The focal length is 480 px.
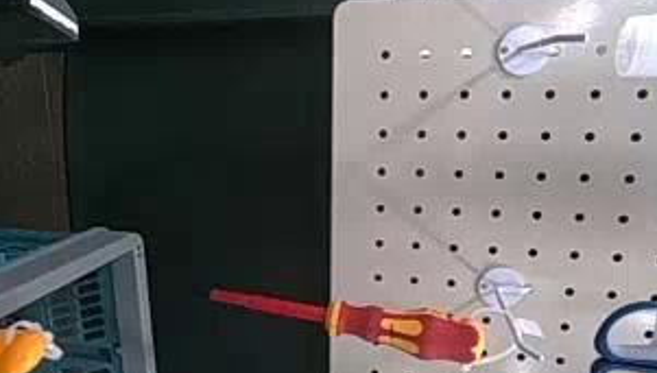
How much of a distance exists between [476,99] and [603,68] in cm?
8.4

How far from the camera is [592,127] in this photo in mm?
342

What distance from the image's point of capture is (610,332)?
27.6 centimetres

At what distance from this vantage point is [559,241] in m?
0.358

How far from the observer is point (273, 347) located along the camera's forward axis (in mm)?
437

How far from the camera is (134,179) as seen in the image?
434 mm

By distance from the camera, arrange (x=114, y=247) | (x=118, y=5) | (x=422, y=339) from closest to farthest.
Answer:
(x=114, y=247) → (x=422, y=339) → (x=118, y=5)

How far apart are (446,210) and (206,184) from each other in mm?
208

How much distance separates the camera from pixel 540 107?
1.137 ft

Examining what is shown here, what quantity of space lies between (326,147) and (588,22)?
8.01 inches

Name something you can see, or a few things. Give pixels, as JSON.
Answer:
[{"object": "crate", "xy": [51, 302]}]

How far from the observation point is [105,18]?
410mm

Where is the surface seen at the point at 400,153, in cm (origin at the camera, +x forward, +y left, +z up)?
(37.0, -5.5, 2.5)

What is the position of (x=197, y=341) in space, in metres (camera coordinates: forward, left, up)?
(0.451, 0.129, -0.153)

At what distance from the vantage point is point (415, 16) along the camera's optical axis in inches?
13.92

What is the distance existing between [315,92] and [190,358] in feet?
0.938

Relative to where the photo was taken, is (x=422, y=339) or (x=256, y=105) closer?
(x=422, y=339)

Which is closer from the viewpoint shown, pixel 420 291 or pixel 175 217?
pixel 420 291
